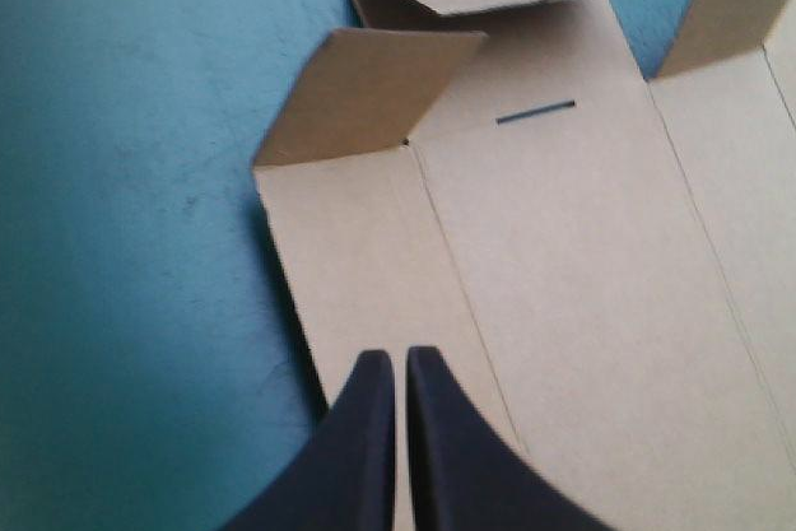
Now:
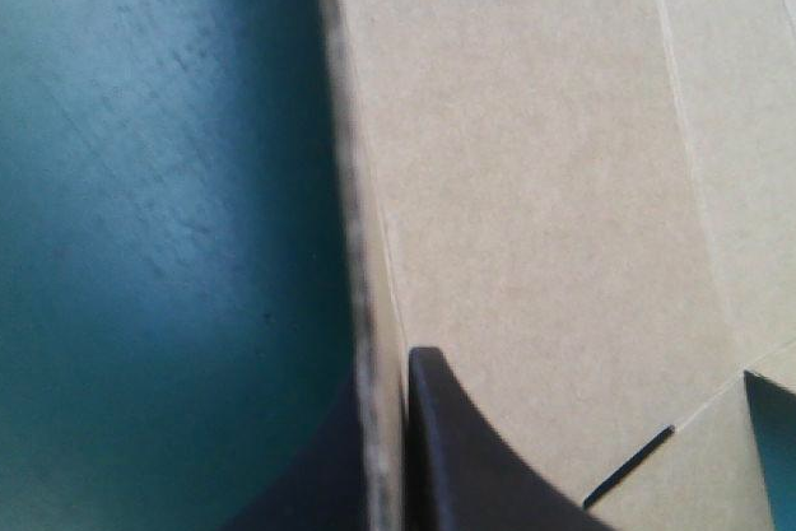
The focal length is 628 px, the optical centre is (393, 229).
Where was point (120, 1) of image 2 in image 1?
[290, 40]
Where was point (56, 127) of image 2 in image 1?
[219, 111]
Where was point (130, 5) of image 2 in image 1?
[296, 45]
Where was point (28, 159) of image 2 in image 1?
[192, 126]
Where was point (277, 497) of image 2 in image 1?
on the gripper
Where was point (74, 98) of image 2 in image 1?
[238, 95]
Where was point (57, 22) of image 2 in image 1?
[244, 40]
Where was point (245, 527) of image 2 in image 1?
on the gripper
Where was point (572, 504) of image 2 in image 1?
on the gripper
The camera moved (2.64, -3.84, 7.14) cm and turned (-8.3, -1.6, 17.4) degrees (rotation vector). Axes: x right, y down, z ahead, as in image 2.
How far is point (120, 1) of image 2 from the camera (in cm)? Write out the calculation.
Match in image 1: (290, 40)
Lens distortion: small
With the camera's turn undone = (290, 40) rotated by (8.3, 1.6, -17.4) degrees = (235, -22)
Shift in x = 235 - 120 = 115 px
Pixels from centre = 235 - 393 = -158 px
Depth = (focal length * move right - pixels from centre * move ahead) / shift = (628 * 2.64 - (-158) * 7.14) / 115 = (1657.92 - (-1128.12)) / 115 = 2786.04 / 115 = 24.2 cm
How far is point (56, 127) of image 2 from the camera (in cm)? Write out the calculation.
Match in image 1: (219, 111)
Lens distortion: small
With the camera's turn undone = (219, 111) rotated by (8.3, 1.6, -17.4) degrees = (190, 74)
Shift in x = 190 - 56 = 134 px
Pixels from centre = 190 - 393 = -203 px
Depth = (focal length * move right - pixels from centre * move ahead) / shift = (628 * 2.64 - (-203) * 7.14) / 134 = (1657.92 - (-1449.42)) / 134 = 3107.34 / 134 = 23.2 cm
